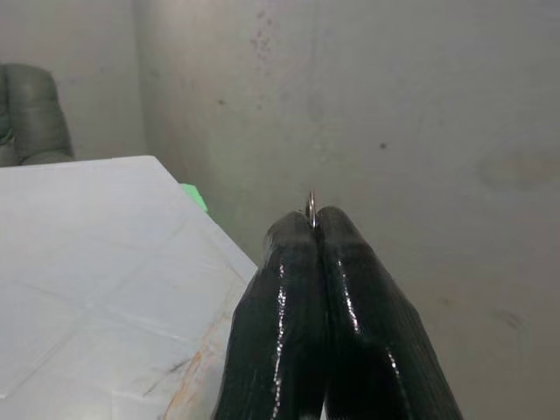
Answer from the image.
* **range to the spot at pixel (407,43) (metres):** 0.454
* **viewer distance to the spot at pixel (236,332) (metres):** 0.062
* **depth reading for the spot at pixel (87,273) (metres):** 0.380
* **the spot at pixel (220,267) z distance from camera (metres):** 0.399
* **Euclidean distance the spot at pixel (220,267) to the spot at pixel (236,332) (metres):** 0.346
